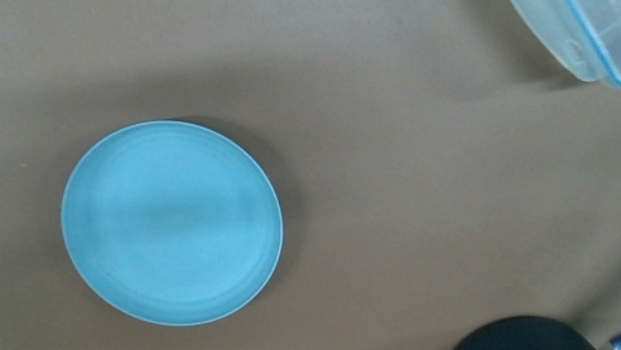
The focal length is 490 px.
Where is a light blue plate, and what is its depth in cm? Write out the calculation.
Pixel: (173, 215)
Opposite edges: (62, 223), (282, 223)
Apparent span = 282 − 62 = 220 px
Actual span ≈ 19.9 cm
Depth = focal length × actual span ÷ apparent span = 490 × 19.9 ÷ 220 = 44.3 cm
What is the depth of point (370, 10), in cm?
39.1
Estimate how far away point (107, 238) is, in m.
0.461
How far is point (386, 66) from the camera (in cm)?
40.6
